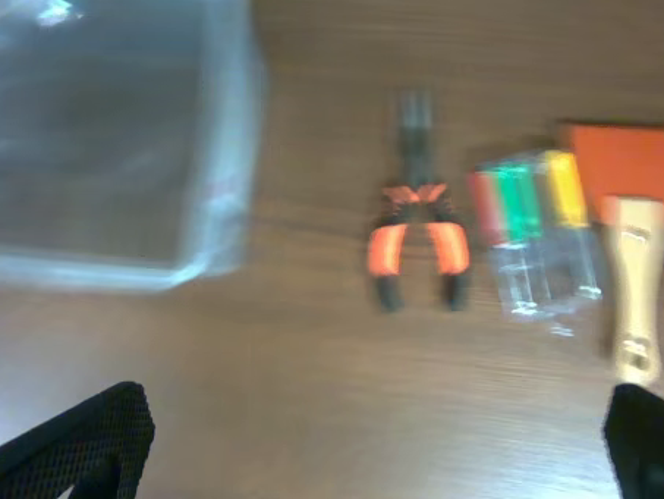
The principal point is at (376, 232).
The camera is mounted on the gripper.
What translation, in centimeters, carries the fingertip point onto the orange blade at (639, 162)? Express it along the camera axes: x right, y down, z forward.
[19.3, -8.7, 25.3]

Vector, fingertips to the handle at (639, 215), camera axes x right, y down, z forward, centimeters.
[18.8, -4.8, 24.3]

